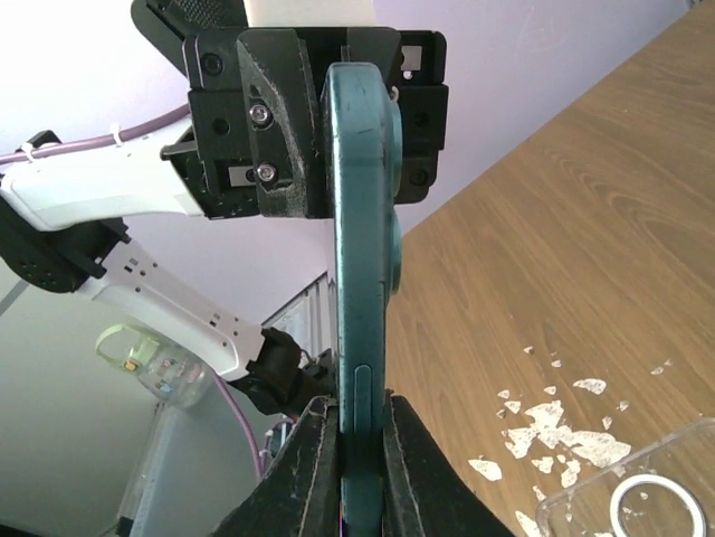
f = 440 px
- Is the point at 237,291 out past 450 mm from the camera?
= Yes
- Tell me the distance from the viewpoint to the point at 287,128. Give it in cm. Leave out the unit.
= 11.9
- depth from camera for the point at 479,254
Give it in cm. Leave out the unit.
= 59.4
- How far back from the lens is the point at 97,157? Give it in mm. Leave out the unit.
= 324
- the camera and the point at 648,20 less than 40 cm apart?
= No
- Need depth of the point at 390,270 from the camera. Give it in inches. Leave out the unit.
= 2.7
